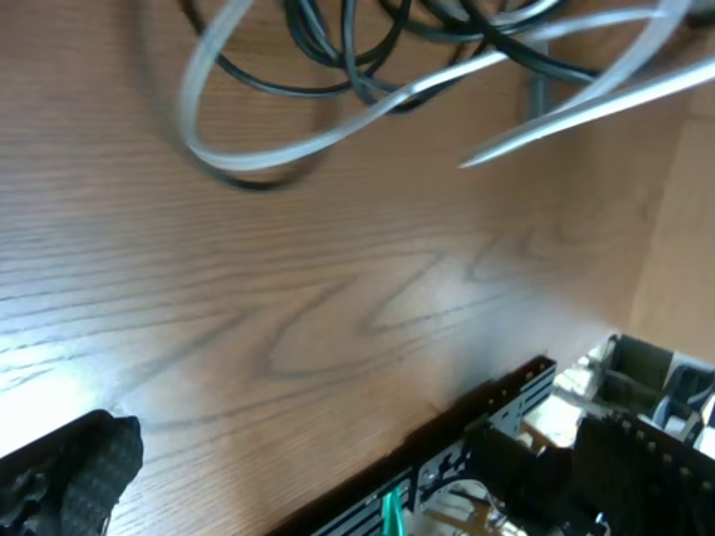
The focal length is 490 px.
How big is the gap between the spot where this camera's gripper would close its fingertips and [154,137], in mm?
195

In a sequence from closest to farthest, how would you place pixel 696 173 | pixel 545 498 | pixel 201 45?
pixel 201 45 → pixel 545 498 → pixel 696 173

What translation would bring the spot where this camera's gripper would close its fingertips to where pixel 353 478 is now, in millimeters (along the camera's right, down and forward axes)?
(-3, 160, 348)

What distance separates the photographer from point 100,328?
24.4 centimetres

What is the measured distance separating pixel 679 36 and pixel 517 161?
1.331 feet

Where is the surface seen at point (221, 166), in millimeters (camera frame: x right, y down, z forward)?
(-74, -55, 262)

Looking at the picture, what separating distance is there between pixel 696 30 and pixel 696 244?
0.337m

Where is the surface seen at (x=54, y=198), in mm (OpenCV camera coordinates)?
(-134, -31, 213)

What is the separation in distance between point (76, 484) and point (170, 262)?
0.650ft

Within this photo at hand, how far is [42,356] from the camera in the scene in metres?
0.229

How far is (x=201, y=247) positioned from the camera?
268 millimetres

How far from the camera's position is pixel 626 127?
0.628m

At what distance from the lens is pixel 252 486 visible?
35.4 cm

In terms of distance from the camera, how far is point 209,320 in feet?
0.941

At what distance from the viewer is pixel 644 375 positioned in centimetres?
284.8

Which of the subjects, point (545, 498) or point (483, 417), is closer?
point (545, 498)

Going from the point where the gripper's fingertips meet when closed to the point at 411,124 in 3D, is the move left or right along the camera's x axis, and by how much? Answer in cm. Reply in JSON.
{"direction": "right", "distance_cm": 4.0}

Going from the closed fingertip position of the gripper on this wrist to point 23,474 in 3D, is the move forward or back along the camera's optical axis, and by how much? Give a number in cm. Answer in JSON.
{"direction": "back", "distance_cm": 2.9}

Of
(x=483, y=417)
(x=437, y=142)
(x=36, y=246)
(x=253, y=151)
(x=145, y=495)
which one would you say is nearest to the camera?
(x=36, y=246)

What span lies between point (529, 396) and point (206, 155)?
0.525m

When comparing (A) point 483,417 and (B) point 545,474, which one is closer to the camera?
(B) point 545,474

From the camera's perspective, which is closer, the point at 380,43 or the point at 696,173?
the point at 380,43

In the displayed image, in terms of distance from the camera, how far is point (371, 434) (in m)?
0.442

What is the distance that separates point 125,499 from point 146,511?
25.2 cm

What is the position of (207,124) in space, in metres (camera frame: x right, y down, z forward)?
(-0.077, -0.074, 0.250)

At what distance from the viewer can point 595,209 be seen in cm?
64.4

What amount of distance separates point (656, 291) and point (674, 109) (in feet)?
1.052
